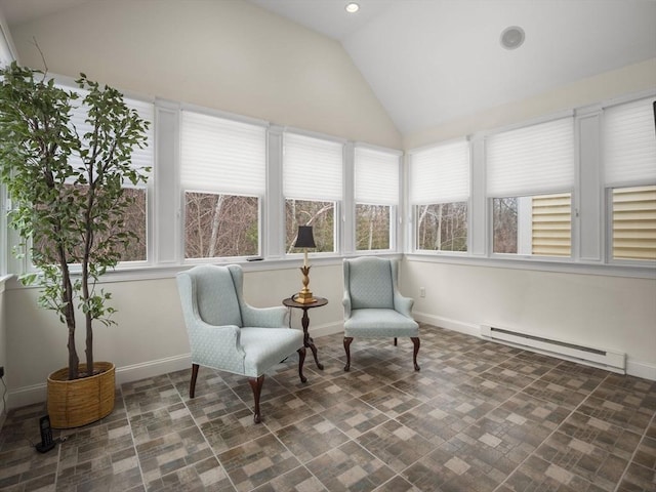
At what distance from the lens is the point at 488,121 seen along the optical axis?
13.4 feet

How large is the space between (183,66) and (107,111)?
1.16 metres

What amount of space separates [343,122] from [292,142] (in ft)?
2.86

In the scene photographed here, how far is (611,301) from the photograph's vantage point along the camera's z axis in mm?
3197

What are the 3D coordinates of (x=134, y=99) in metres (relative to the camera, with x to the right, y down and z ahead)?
(-1.68, -1.27, 2.92)

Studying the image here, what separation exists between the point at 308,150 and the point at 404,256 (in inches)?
86.0

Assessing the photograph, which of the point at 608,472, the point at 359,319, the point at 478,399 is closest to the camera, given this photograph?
the point at 608,472

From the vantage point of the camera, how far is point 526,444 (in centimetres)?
209

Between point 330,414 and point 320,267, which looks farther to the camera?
point 320,267

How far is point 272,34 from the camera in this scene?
369 centimetres

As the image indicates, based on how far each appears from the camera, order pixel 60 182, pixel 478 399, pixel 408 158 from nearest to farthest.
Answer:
pixel 60 182
pixel 478 399
pixel 408 158

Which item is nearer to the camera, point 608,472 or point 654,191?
point 608,472

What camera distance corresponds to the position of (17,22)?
245cm

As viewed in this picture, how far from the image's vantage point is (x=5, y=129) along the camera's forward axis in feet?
6.34

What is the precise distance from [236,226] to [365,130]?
2.28 m

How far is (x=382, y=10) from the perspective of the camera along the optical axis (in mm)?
3705

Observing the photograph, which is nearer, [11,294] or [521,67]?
[11,294]

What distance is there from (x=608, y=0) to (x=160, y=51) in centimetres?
390

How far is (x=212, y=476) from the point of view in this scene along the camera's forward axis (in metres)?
1.82

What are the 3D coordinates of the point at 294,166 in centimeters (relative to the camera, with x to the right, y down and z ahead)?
(-40, -95, 401)

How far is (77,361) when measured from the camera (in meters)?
2.38

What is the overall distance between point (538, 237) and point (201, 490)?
389 centimetres

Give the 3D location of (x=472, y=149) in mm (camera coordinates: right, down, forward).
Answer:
(1834, -1233, 4270)
